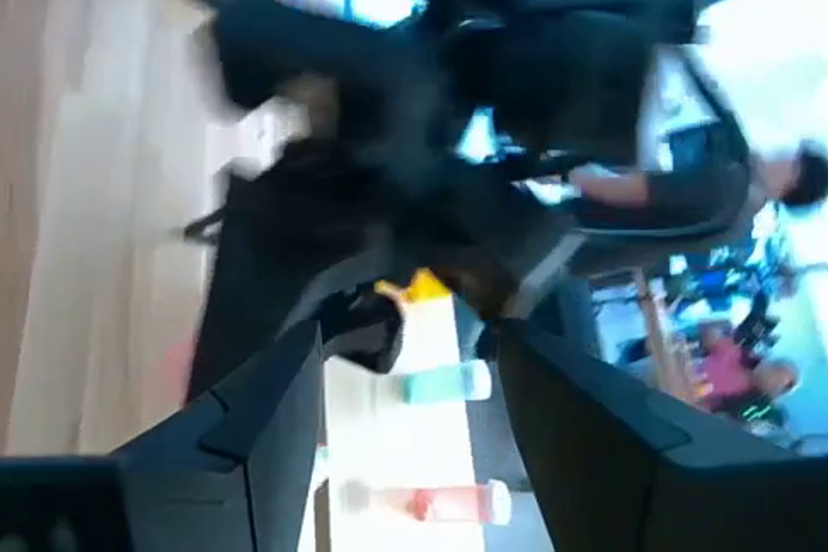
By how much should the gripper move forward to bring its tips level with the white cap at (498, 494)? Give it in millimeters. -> About 187 millimetres, forward only.
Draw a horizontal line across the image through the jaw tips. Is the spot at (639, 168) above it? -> Yes.
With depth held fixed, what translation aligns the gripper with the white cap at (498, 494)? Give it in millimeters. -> Slide 75 millimetres to the right and 225 millimetres down.
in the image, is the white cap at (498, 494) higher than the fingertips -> No.
